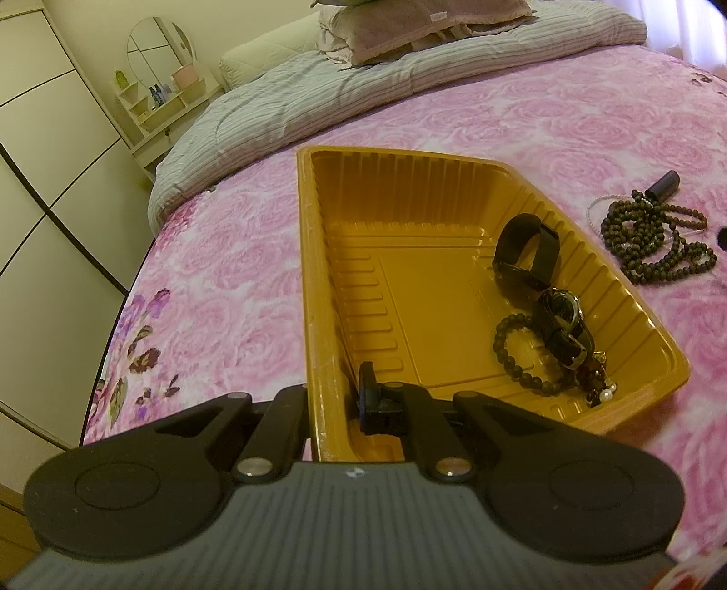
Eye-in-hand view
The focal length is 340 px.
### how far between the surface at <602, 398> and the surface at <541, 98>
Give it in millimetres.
Roughly 558 millimetres in a straight line.

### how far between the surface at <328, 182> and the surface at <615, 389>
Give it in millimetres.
Roughly 266 millimetres in a straight line.

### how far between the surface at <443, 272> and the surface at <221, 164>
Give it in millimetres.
Roughly 620 millimetres in a straight line.

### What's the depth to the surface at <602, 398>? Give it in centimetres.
Approximately 16.0 centimetres.

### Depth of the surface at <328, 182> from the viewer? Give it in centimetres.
Somewhere near 27.1 centimetres.

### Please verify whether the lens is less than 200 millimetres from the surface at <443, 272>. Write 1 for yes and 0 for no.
0

